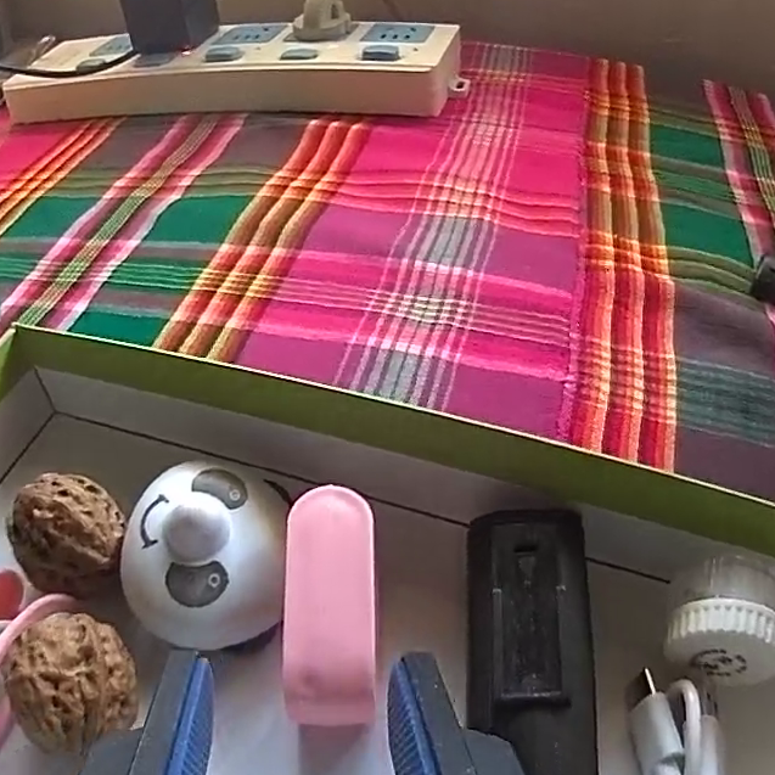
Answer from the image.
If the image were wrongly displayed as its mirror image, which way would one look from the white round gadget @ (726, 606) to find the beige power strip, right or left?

right

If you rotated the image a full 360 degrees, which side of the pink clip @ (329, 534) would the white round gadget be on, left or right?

right

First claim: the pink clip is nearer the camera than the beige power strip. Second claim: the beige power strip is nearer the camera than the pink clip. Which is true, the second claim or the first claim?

the first claim

